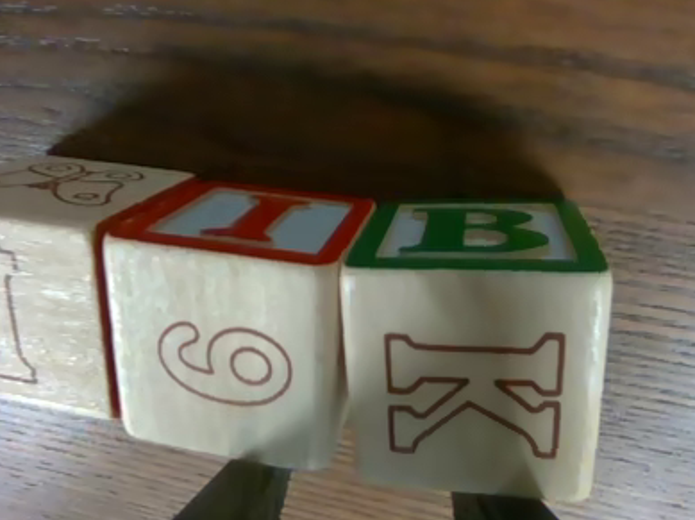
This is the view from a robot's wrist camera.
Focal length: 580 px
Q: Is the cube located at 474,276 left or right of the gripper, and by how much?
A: Right 1.2 centimeters
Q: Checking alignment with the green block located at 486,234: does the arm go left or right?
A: Right
